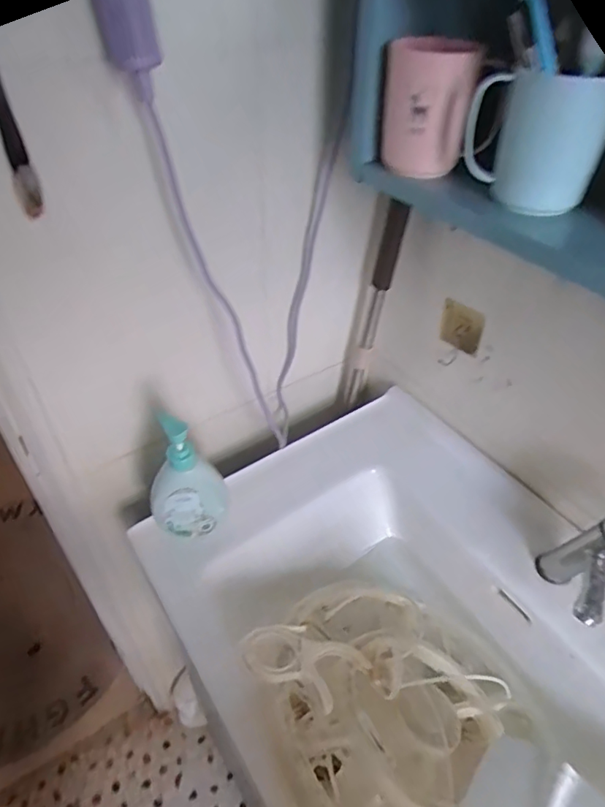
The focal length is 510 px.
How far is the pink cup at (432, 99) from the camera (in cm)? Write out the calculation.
Endpoints: (432, 36), (432, 179)
Physical size ≈ 12.8 cm
Apparent size = 179 - 36 = 143 px
Depth = focal length · physical size / apparent size = 510 · 12.8 / 143 = 45.7 cm
